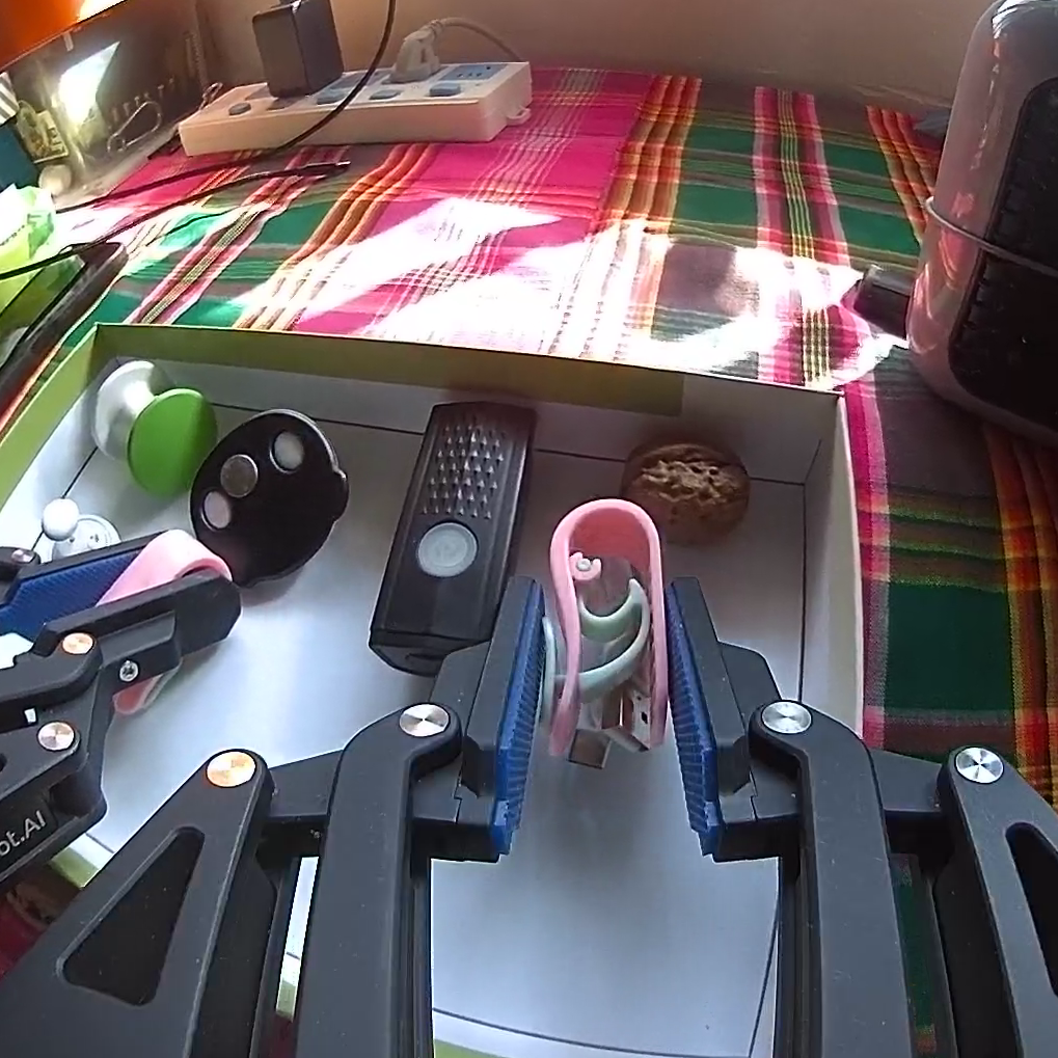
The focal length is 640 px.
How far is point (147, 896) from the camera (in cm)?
4.3
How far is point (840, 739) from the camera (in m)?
0.072
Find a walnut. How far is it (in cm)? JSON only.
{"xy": [686, 489], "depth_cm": 13.9}
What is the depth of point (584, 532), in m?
0.123
